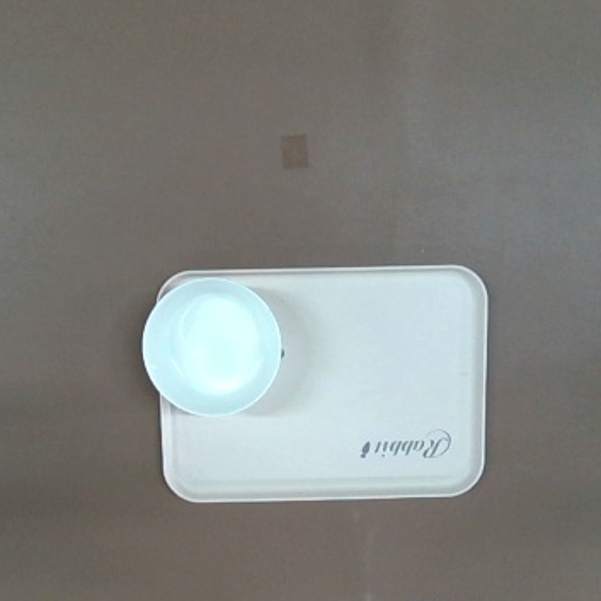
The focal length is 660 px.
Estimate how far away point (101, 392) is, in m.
0.63
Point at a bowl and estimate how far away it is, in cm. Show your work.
Position in the image: (211, 339)
Endpoints: (143, 347), (281, 347)
Size in pixels = 281 - 143 = 138 px
True size ≈ 12.0 cm
Depth = focal length · true size / size in pixels = 660 · 12.0 / 138 = 57.4 cm
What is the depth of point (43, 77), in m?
0.59
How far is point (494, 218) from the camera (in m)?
0.61
